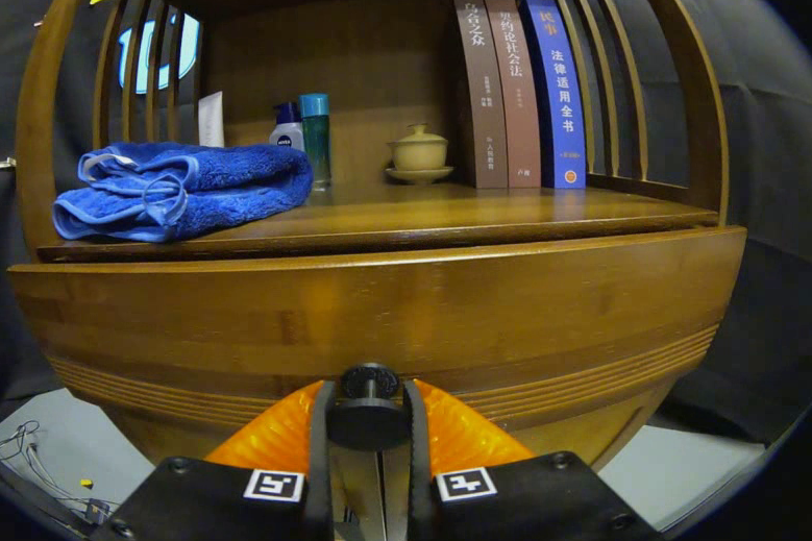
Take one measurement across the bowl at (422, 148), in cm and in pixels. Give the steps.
True size ≈ 7.1 cm
Opposite edges: (390, 146), (446, 146)
Size in pixels = 446 - 390 = 56 px
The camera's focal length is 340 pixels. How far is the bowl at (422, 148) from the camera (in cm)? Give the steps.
Distance from the camera = focal length × true size / size in pixels = 340 × 7.1 / 56 = 43.1 cm
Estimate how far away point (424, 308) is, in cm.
14.1
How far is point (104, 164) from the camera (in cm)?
21.3
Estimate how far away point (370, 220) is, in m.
0.195
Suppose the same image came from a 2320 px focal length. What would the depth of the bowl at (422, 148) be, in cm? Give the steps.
Distance from the camera = focal length × true size / size in pixels = 2320 × 7.1 / 56 = 294.1 cm
